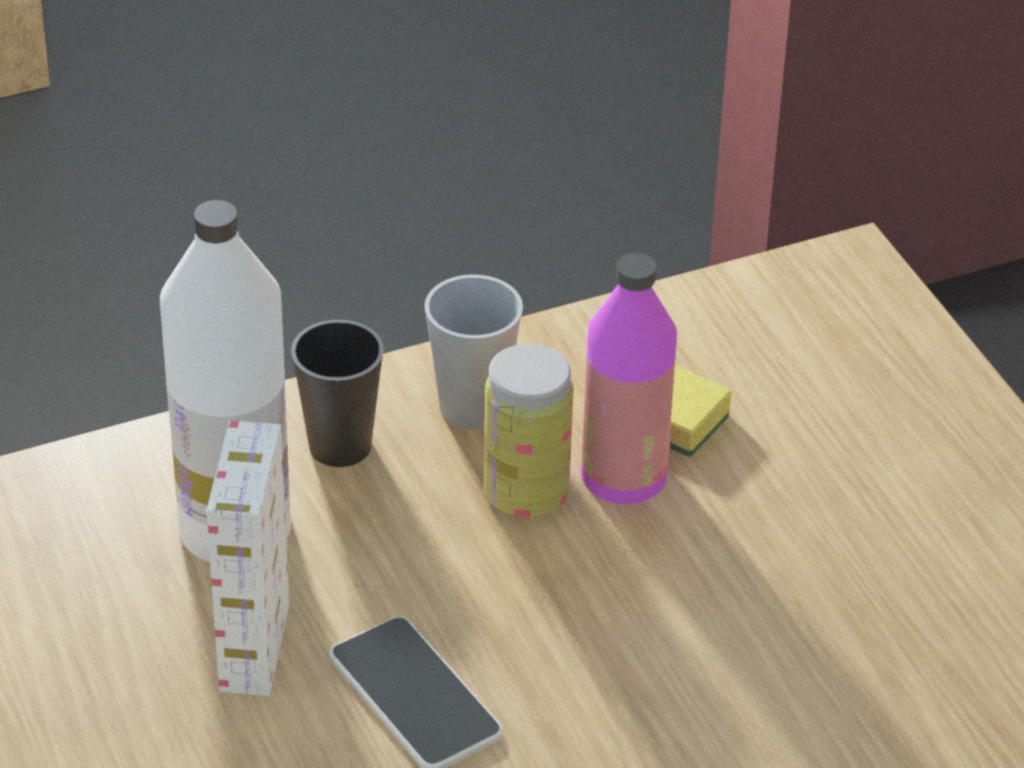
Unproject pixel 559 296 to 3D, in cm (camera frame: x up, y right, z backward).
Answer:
(11.8, 6.4, -396.5)

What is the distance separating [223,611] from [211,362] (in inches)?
7.09

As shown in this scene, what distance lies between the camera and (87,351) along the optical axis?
3864mm

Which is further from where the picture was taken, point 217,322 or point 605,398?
point 605,398

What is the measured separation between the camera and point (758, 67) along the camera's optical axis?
3.696m

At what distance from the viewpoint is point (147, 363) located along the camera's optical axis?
12.624 feet

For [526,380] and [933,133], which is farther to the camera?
[933,133]

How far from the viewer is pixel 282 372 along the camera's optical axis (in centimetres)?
217.9

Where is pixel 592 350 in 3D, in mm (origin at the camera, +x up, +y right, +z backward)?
(26, 61, -2240)

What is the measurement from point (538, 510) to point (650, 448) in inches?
3.95

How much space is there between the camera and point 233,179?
13.595ft

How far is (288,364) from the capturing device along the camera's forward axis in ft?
12.636

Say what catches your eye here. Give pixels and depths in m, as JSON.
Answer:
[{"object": "jar", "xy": [528, 430], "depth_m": 2.239}, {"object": "bottle", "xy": [219, 360], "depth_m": 2.123}]

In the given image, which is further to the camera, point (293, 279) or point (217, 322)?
point (293, 279)

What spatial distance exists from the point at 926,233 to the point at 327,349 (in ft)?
5.731

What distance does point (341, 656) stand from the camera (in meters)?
2.183

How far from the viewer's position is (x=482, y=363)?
2326mm

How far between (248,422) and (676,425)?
1.319 ft
